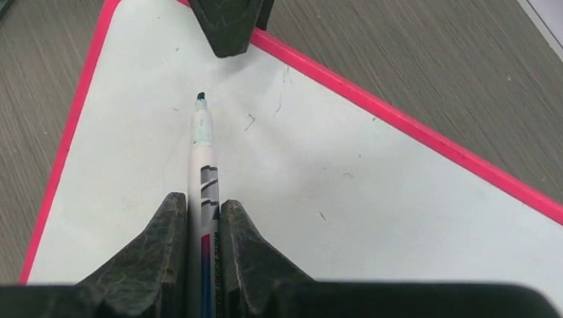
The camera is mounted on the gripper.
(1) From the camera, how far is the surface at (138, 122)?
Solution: Around 8.5 inches
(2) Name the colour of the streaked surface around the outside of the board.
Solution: The streaked surface is grey.
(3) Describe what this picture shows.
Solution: A dark gripper holds a marker with its tip exposed over a scuffed white board with a pinkish-red border, which rests on a grey streaked surface.
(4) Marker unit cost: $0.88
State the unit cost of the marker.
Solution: $0.88
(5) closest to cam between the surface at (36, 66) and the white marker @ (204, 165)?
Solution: The white marker @ (204, 165)
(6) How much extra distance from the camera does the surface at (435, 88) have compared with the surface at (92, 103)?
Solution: Around 10.9 inches
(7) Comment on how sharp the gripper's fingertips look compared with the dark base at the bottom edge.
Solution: The fingertips look fairly sharp, while the dark base at the bottom edge is blurry.
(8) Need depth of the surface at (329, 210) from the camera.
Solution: Around 8.3 inches
